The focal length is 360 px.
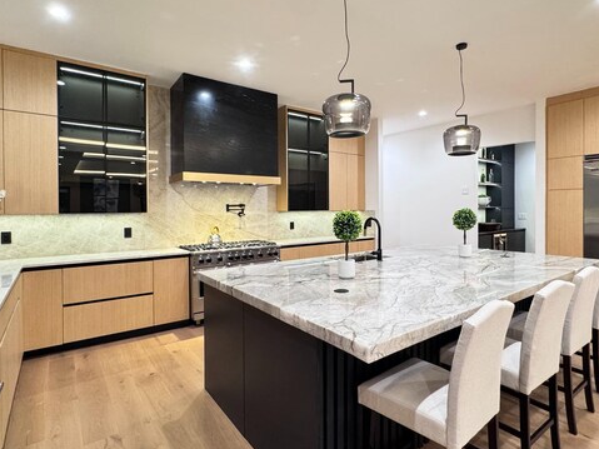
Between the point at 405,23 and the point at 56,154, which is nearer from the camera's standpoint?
the point at 405,23

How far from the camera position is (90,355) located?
3.40m

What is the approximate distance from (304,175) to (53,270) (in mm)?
3112

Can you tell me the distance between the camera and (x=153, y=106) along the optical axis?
431 cm

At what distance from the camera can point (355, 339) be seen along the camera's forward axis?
1241mm

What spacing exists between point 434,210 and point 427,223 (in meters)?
0.29

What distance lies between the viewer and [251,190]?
5046 millimetres

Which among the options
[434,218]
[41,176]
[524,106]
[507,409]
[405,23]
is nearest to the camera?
[507,409]

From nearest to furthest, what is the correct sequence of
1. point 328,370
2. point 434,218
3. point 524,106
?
point 328,370
point 524,106
point 434,218

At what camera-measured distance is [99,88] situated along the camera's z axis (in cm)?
369

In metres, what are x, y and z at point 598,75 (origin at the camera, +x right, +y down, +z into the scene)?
(3.39, -1.68, 3.80)

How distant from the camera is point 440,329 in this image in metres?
1.44

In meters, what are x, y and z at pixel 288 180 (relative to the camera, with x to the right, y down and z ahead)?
(-0.14, -0.62, 5.00)

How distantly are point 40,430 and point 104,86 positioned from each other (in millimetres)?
3012

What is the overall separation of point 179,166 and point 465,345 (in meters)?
3.57

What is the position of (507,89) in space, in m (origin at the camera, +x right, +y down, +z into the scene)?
(2.63, -1.71, 4.32)

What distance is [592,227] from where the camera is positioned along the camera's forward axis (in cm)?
428

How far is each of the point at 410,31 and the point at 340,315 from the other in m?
2.54

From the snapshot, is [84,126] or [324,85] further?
[324,85]

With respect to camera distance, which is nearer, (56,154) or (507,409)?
(507,409)

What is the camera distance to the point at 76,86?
3.58 m

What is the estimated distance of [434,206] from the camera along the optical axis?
6414 millimetres

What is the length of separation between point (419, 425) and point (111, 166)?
12.0 ft
